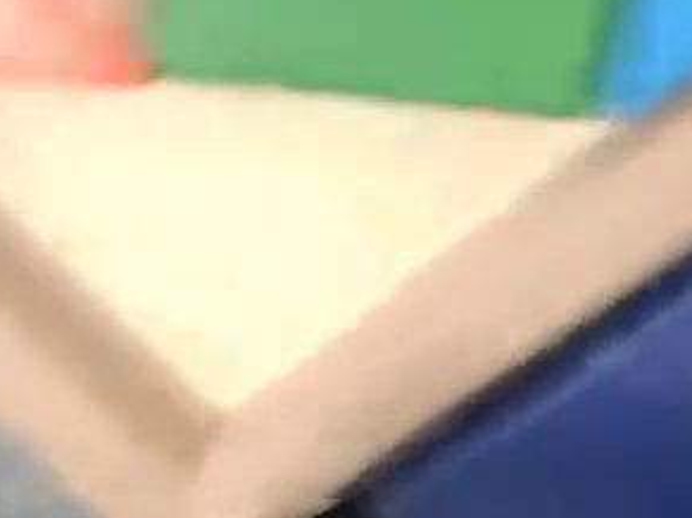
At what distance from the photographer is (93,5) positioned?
87 mm

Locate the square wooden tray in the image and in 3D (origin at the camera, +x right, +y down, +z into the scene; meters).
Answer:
(624, 224), at (0.023, -0.003, 0.090)

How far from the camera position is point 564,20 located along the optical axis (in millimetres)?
84

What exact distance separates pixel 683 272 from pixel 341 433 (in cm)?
3.5

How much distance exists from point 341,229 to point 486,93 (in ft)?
0.061

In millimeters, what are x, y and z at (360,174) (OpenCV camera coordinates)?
(1, -7, 94)

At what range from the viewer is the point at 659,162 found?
8.8 centimetres

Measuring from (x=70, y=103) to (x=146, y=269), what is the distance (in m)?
0.016

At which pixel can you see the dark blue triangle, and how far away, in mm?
(600, 512), 102 mm

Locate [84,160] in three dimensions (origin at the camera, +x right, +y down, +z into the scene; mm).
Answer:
(-22, -8, 96)

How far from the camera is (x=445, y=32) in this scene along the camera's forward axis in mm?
85

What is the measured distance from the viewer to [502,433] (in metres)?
0.099

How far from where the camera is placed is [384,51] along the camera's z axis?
8.7cm

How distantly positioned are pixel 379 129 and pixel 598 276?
2.3 cm

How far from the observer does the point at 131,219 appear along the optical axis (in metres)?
0.098

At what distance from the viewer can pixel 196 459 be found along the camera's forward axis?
4.13 inches
